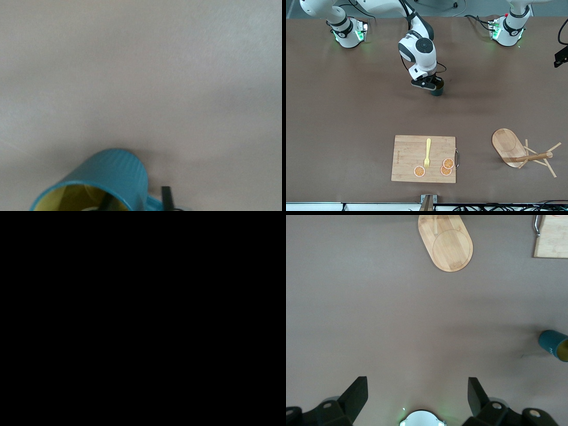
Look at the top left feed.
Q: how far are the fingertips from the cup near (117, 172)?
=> 28 millimeters.
